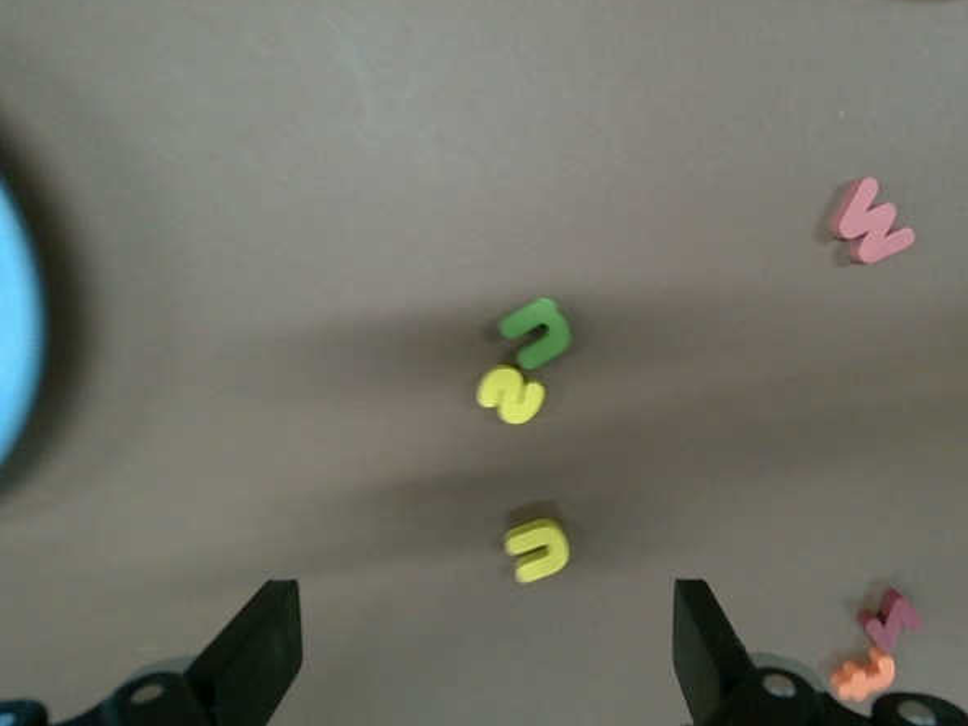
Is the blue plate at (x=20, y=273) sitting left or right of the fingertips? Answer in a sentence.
I'd say left.
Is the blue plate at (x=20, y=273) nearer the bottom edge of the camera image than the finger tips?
No.
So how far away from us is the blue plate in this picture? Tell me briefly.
Around 20.9 centimeters.
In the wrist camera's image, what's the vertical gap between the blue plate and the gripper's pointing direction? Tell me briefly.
8.5 centimeters up.
